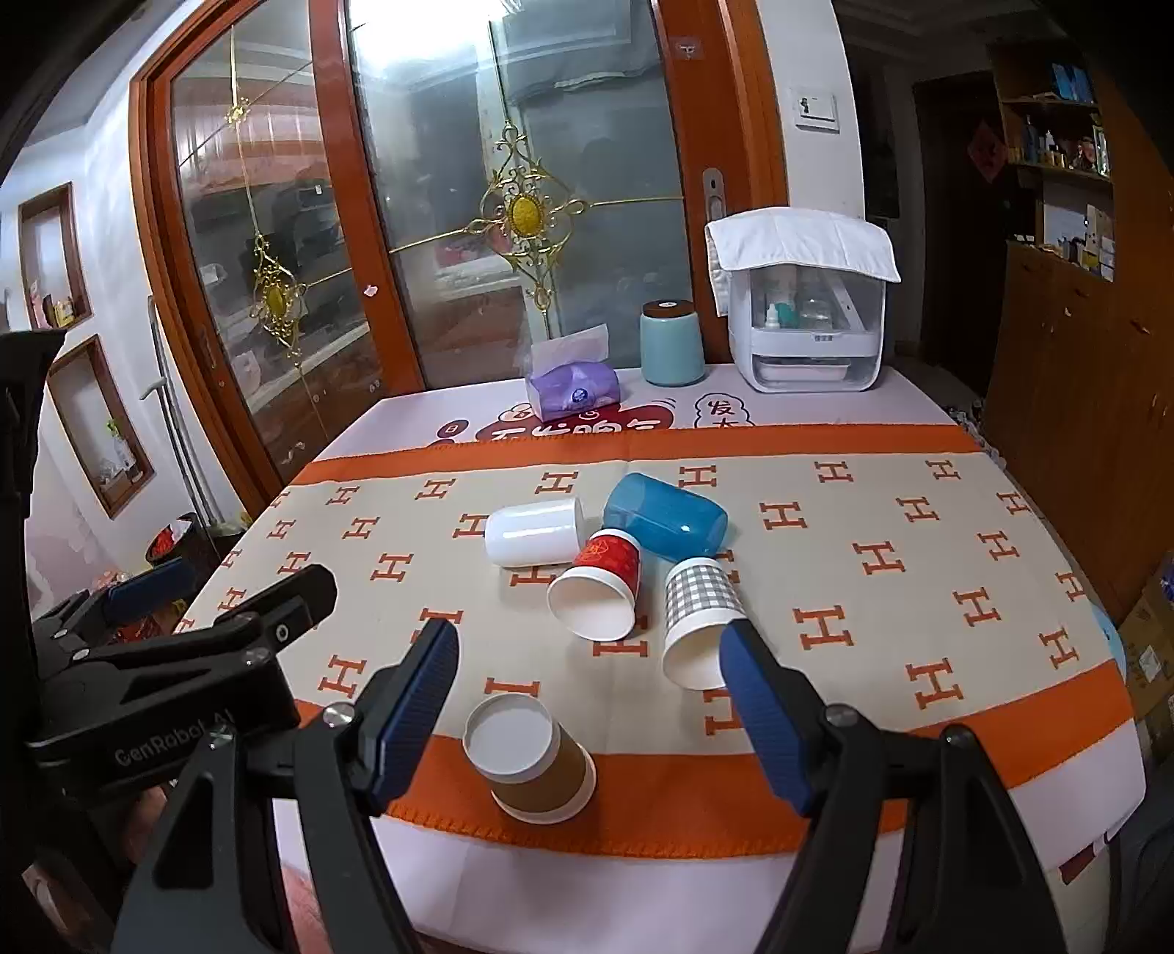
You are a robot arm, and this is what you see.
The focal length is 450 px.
A ruler laid along the white cup at column 533, row 533 would read about 10 centimetres.
Of the grey checked paper cup at column 698, row 624 and the blue cup at column 665, row 518, the one in front from the camera's view is the grey checked paper cup.
In this photo, of the red paper cup at column 599, row 584 and the brown paper cup at column 533, row 756, the more distant one is the red paper cup.
The white cup at column 533, row 533 has a width of 6 centimetres.
From the viewpoint of this photo, the white cup at column 533, row 533 is 41 centimetres away.
The 3D distance between the brown paper cup at column 533, row 756 and the red paper cup at column 599, row 584 comes to 15 centimetres.
